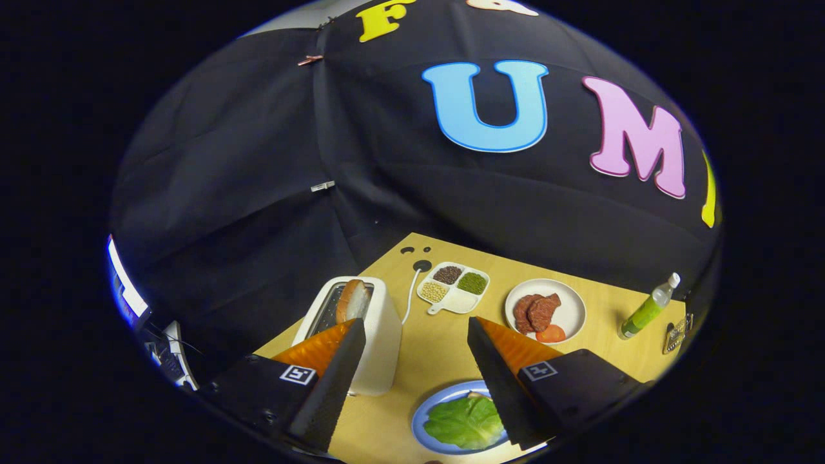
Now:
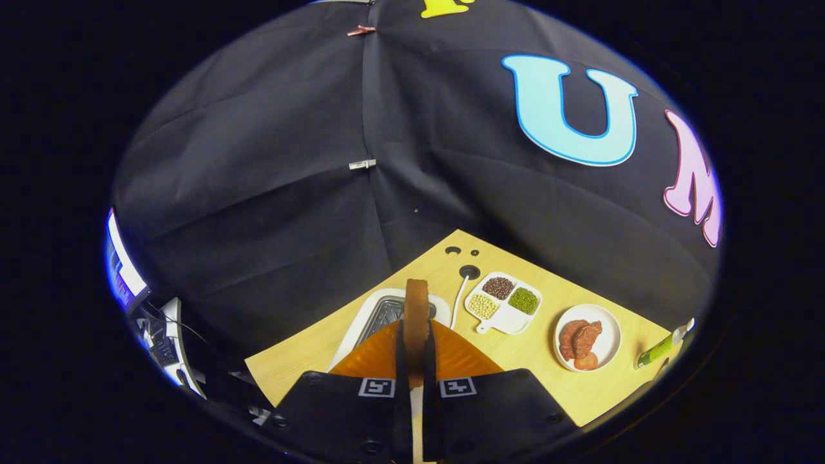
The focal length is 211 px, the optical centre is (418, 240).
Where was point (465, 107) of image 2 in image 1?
[398, 124]
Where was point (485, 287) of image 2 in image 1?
[435, 276]
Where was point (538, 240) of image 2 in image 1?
[483, 230]
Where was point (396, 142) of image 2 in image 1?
[348, 163]
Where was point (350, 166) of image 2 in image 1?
[312, 189]
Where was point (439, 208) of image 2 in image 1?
[395, 216]
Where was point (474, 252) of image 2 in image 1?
[426, 249]
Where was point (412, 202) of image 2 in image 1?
[370, 214]
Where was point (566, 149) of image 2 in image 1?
[483, 142]
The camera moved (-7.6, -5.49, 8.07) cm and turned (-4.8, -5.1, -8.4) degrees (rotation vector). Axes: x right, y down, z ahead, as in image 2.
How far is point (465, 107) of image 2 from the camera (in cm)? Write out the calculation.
Same point in image 1: (398, 124)
Lens distortion: too large to triangulate
Estimated depth ≈ 45.9 cm
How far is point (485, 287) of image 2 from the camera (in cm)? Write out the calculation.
Same point in image 1: (435, 276)
Lens distortion: too large to triangulate
Estimated depth ≈ 46.0 cm
